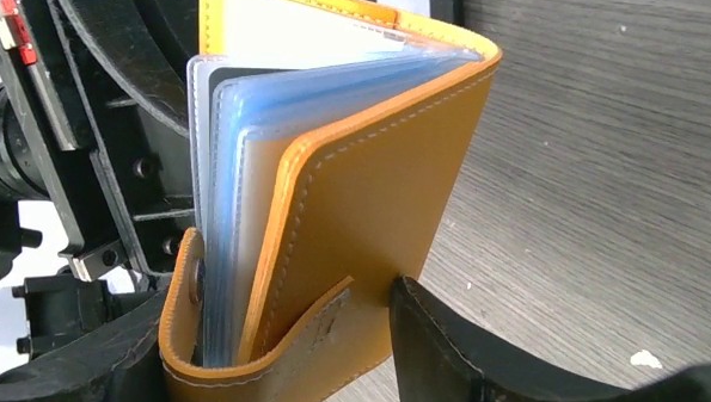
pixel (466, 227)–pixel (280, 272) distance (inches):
7
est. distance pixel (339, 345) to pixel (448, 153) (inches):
2
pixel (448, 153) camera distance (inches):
5
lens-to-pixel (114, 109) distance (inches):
6
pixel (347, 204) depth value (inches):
4
